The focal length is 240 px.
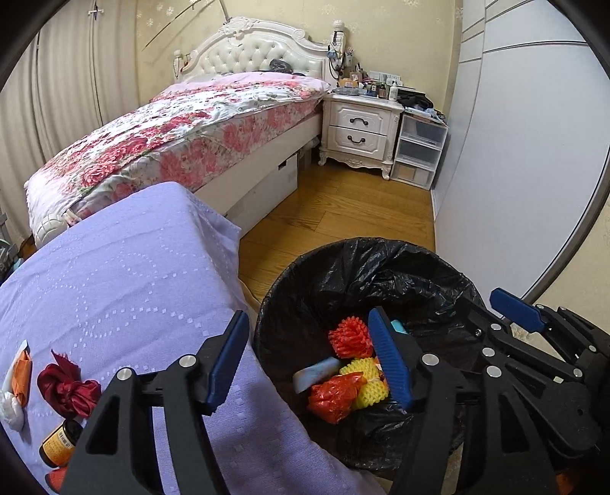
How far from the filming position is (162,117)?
663mm

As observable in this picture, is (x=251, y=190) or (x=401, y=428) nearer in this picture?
(x=401, y=428)

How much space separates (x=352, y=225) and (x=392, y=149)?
2.344 ft

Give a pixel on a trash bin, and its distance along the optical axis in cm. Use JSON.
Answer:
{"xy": [419, 266], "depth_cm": 29.4}

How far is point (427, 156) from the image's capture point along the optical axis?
137.7 centimetres

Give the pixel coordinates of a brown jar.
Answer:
[61, 441]

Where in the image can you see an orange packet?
(21, 376)

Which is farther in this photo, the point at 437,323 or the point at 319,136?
the point at 319,136

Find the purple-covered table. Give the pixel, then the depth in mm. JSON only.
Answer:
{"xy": [114, 274], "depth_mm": 158}

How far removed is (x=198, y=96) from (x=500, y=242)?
1.675m

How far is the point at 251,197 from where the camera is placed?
3.425 feet

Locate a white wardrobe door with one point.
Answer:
[514,152]

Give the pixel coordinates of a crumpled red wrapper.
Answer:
(68, 385)

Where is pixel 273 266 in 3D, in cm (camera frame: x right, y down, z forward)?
(-14.8, 4.5, 99.9)

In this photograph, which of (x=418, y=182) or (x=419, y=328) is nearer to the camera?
(x=419, y=328)

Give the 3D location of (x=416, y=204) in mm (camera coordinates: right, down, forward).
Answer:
(698, -332, 1382)

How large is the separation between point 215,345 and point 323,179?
1553mm

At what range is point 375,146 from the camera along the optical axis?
1.427m

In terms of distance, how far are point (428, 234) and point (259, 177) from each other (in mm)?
935

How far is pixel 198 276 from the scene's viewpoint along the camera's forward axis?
163 millimetres

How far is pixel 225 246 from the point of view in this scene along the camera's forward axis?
0.313m

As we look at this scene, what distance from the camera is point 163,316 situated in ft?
0.448

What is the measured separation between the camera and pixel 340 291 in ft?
0.967
